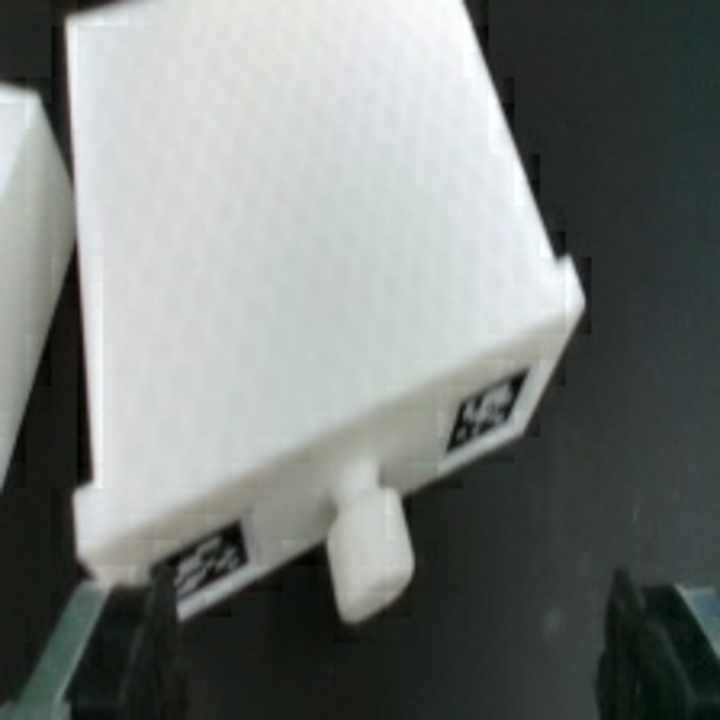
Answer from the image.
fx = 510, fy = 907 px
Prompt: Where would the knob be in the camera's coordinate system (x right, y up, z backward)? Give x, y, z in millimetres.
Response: [0, -25, -118]

